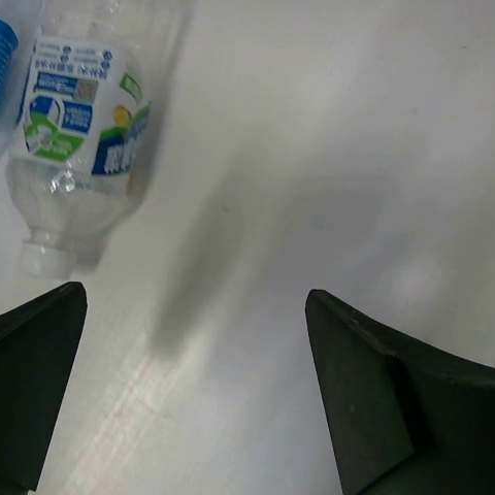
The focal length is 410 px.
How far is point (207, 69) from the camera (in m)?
0.28
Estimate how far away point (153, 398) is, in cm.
25.5
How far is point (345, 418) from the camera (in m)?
0.11
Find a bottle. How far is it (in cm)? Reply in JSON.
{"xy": [101, 52], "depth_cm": 21.3}
